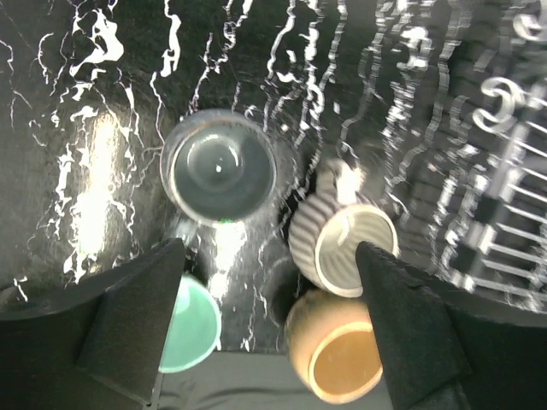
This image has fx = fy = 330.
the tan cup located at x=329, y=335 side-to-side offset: Right by 5.2 centimeters.
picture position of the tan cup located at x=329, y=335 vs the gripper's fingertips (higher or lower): Lower.
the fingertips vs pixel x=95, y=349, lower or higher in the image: Higher.
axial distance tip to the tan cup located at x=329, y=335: 2.8 centimeters.
